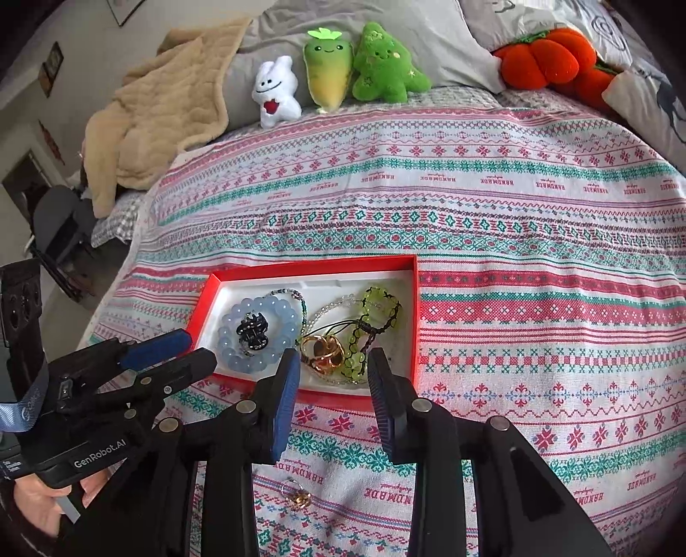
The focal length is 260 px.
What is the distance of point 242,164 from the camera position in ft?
1.348

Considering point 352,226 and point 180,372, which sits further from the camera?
point 352,226

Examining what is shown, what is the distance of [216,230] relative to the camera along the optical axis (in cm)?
32.4

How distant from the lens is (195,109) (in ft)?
1.945

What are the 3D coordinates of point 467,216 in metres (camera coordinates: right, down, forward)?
(0.131, -0.073, 0.233)

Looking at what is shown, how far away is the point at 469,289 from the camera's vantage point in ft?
0.634

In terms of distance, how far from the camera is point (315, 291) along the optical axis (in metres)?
0.198

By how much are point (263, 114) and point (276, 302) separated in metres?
0.558

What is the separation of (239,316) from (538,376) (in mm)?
233

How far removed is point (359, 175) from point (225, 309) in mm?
221

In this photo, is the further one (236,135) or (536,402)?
(236,135)

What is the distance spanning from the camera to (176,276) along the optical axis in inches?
12.58

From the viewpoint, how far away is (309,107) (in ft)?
1.706

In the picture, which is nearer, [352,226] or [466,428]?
[466,428]

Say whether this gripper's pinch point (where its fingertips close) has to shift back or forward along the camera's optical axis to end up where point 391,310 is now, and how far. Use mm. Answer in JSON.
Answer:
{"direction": "forward", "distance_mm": 33}

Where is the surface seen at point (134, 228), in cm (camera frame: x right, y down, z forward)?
(-65.6, -20.0, 66.0)

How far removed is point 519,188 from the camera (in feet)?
0.742

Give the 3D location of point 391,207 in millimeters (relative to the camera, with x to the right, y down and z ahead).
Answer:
(58, -85, 260)

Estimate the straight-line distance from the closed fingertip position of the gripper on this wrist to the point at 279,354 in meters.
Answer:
0.062

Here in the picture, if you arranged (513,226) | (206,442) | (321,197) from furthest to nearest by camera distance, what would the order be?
(321,197) > (513,226) > (206,442)

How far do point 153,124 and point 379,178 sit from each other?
2.963 feet

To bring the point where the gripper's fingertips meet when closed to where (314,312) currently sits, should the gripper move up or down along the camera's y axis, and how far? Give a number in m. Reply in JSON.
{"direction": "up", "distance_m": 0.020}

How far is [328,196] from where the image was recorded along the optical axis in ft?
1.001

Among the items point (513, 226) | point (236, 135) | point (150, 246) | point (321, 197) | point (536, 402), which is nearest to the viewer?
point (536, 402)

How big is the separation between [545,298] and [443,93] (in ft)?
1.732

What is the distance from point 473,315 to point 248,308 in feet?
0.582

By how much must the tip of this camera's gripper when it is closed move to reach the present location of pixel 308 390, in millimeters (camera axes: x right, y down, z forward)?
(-17, 23, 17)
